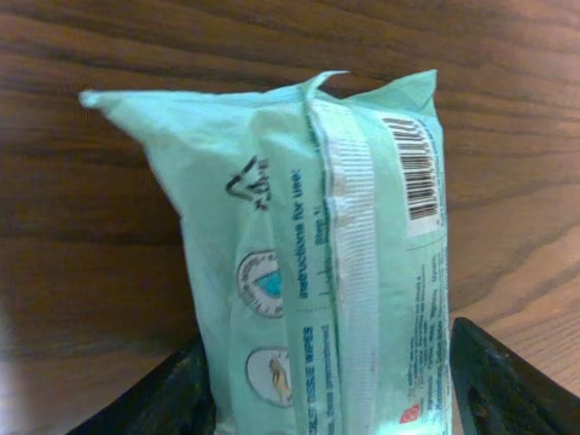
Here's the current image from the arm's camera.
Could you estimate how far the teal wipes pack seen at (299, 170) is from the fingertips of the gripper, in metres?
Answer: Estimated at 0.050 metres.
